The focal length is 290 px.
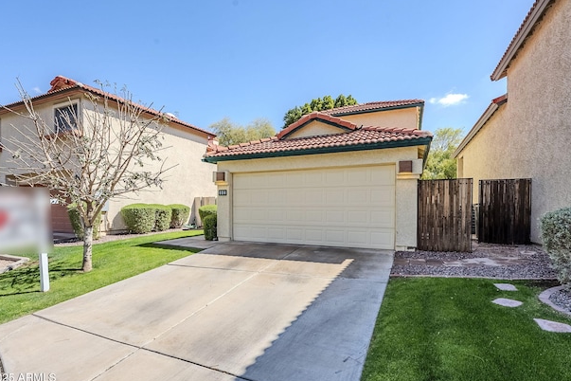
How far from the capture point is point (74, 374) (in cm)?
340

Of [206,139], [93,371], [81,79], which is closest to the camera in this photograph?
[93,371]

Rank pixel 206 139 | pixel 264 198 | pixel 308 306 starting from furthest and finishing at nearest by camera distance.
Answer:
pixel 206 139 → pixel 264 198 → pixel 308 306

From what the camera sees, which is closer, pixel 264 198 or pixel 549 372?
pixel 549 372

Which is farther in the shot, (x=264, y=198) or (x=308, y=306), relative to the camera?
(x=264, y=198)

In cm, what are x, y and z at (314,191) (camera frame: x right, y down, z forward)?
(97, 5, 948)

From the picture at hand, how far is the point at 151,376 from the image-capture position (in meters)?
3.25

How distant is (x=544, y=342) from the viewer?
3201 millimetres

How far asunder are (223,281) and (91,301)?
255 centimetres

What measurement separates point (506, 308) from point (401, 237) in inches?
161

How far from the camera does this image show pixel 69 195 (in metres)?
7.47

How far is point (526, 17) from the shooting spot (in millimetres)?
9294

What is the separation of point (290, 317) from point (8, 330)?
15.2 ft

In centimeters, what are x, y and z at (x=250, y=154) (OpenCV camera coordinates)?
(-121, -126, 1004)

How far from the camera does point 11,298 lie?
6.32m

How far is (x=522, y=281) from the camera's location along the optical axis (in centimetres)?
533

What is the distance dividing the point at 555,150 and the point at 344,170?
6.07 meters

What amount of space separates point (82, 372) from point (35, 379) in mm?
522

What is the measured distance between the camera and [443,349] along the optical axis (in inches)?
128

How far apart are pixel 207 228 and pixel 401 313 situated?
8318mm

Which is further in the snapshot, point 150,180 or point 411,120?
point 411,120

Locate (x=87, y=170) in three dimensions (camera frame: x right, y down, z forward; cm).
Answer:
(-522, -54, 773)

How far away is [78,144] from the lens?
312 inches
